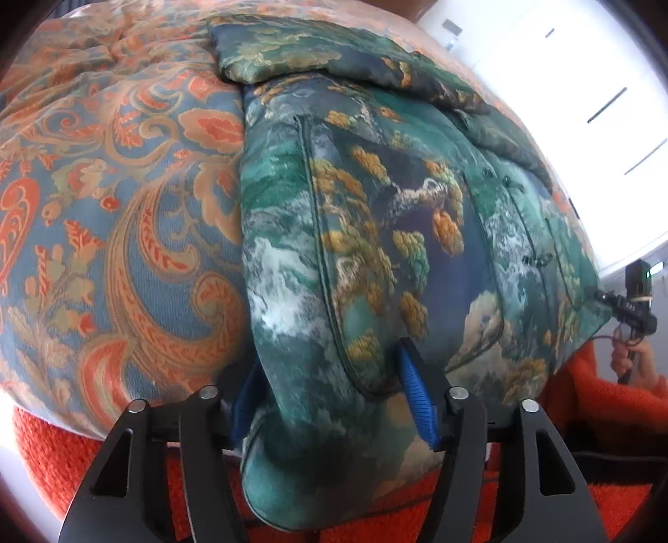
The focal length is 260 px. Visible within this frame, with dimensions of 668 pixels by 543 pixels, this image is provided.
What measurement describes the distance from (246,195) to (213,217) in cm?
2.0

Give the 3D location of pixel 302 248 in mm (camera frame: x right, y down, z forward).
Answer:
(-10, -9, 89)

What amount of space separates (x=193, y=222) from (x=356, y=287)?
7.6 centimetres

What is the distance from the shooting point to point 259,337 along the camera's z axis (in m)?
0.084

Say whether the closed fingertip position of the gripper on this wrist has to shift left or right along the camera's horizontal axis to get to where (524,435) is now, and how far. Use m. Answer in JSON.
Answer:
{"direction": "right", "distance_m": 0.054}

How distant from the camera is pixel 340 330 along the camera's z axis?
86 millimetres

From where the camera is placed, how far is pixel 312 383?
0.079m

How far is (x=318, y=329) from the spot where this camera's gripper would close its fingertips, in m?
0.051

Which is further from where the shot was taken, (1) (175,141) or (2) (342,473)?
(1) (175,141)

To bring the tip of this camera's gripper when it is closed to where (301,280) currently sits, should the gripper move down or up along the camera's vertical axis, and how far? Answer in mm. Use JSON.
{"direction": "up", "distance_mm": 33}

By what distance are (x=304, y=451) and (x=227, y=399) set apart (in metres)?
0.035

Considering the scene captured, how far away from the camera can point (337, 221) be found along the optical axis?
9.5 centimetres

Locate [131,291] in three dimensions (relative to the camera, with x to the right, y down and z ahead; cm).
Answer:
(-7.9, 0.6, 7.9)

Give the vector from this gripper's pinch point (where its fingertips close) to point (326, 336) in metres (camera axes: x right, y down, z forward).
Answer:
(-0.002, -0.015, -0.047)

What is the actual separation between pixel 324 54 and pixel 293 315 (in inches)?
7.31

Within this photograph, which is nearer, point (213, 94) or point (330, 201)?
point (330, 201)

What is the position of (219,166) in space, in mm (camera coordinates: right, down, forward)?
(-59, -58, 118)

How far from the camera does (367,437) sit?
8.8cm

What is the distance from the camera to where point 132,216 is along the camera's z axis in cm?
8.6

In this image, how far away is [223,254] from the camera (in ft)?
0.337

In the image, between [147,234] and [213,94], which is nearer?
[147,234]

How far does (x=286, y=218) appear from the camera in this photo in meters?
0.092

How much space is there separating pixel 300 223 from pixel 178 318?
0.196ft

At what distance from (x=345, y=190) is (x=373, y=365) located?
70mm

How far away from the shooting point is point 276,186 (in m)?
0.096
